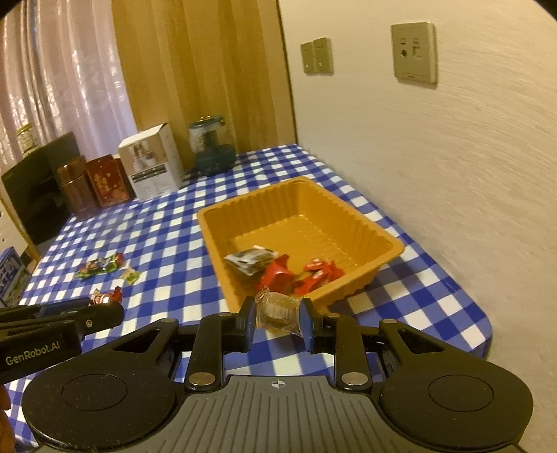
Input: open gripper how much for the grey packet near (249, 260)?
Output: 4.0 centimetres
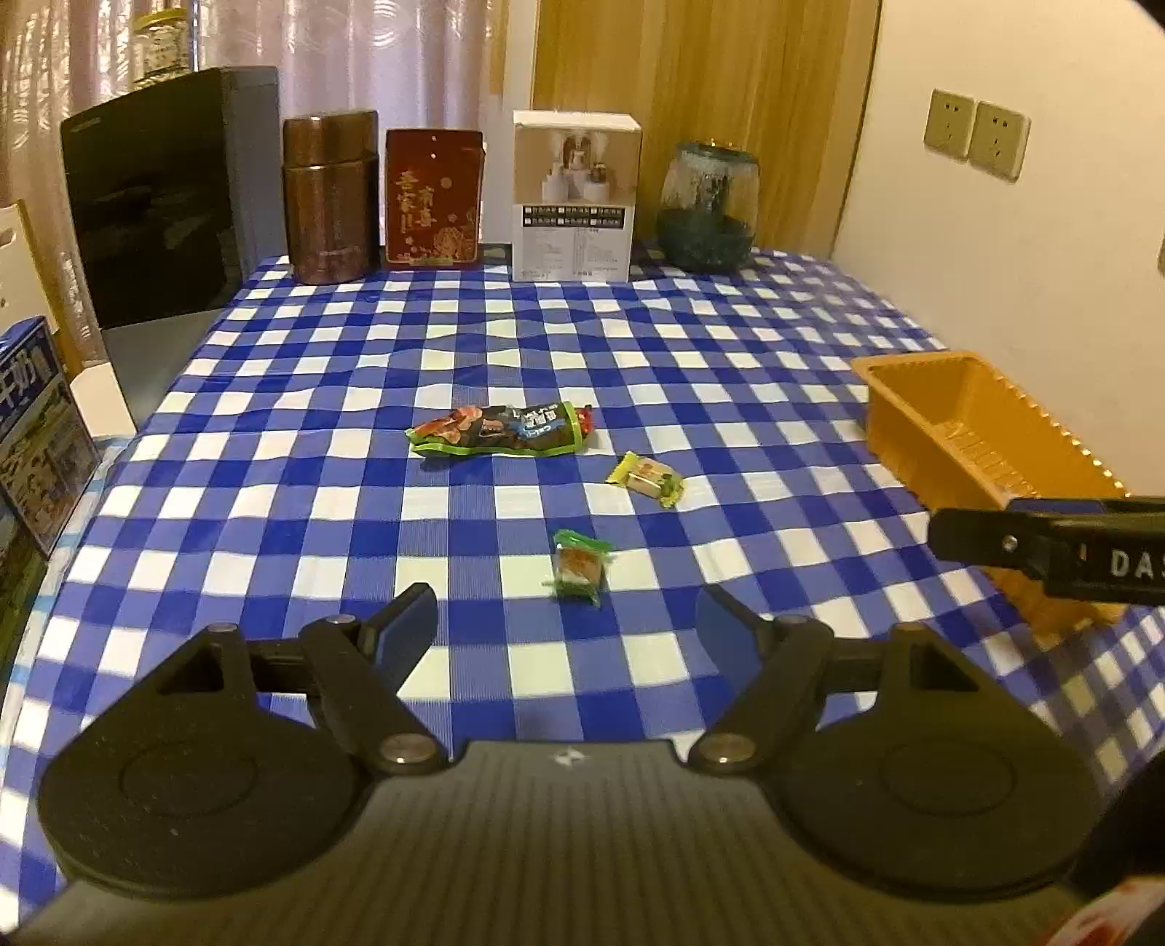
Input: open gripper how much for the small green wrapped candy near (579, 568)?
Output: 2.8 centimetres
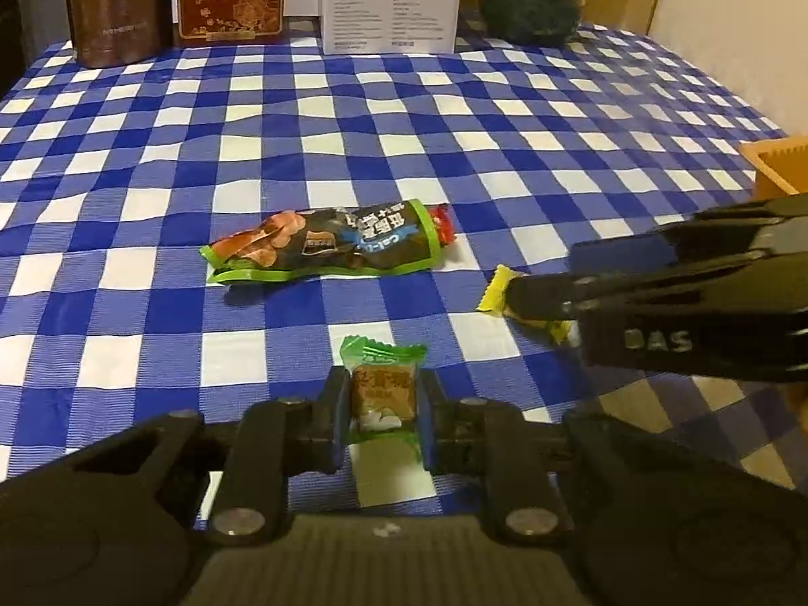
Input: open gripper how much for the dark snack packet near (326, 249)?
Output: 3.1 centimetres
